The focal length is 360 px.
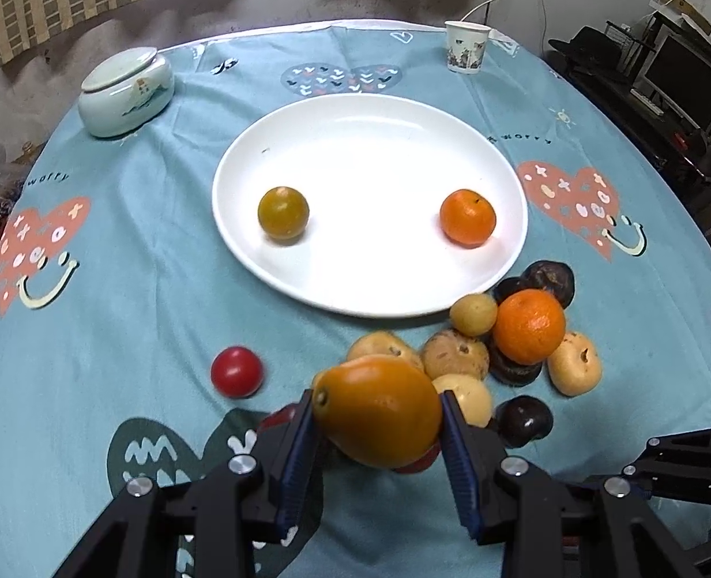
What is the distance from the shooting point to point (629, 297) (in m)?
0.267

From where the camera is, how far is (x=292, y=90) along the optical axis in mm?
395

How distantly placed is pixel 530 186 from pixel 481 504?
1.115ft

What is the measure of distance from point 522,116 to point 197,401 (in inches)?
19.39

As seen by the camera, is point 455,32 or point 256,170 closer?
point 256,170

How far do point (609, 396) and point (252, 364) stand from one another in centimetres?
26.0

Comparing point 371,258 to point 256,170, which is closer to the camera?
point 371,258

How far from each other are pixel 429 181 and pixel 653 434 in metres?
0.300

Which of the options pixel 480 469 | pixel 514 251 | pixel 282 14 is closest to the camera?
pixel 480 469

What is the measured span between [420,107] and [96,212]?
1.118 ft

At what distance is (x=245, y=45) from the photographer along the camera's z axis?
474 mm

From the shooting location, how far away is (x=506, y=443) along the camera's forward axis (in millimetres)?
187

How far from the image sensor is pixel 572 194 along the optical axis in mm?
328

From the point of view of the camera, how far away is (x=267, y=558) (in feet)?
0.488

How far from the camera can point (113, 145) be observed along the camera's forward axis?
333 millimetres

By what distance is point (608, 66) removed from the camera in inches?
32.95

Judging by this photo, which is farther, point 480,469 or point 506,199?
point 506,199

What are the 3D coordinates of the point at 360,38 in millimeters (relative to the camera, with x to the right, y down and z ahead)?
(1, -430, 499)

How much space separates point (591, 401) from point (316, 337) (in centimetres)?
20.9

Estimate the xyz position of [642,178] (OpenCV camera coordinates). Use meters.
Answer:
(0.401, -0.165, 0.361)

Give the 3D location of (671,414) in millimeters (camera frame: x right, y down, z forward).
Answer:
(276, 107, 202)

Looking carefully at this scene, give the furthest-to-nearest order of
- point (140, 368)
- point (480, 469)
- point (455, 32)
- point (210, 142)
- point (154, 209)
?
point (455, 32) → point (210, 142) → point (154, 209) → point (140, 368) → point (480, 469)

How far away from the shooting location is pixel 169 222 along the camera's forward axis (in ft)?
0.885
